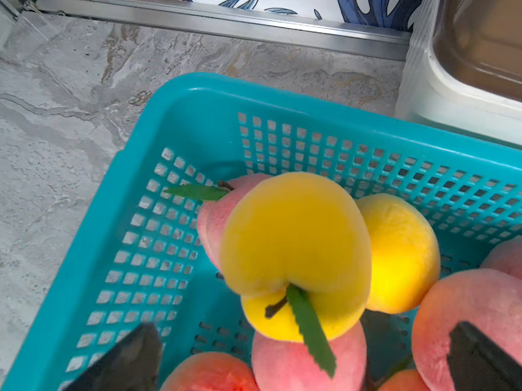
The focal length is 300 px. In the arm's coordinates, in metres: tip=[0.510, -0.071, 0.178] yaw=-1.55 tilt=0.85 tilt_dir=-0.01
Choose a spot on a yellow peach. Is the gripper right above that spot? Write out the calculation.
Yellow peach: at (295, 255)
Spot straight below the gripper: (303, 331)
Gap right in the image ≈ -0.004 m
Gap up in the image ≈ 0.028 m
Image right, in the arm's axes = (cos(yaw), sin(yaw)) = (cos(-1.55), sin(-1.55)) = (0.021, -1.000)
Image up, in the arm's axes = (-sin(yaw), cos(yaw)) = (1.000, 0.021)
Move = gap right × image right + gap up × image up = -0.004 × (0.021, -1.000) + 0.028 × (1.000, 0.021) = (0.028, 0.005) m
Goal = tip + move = (0.510, -0.071) + (0.028, 0.005) = (0.538, -0.066) m
Distance to move = √(0.028² + 0.005²) = 0.028 m
Lined up (within 0.02 m)? 0.028 ≥ 0.02, so no
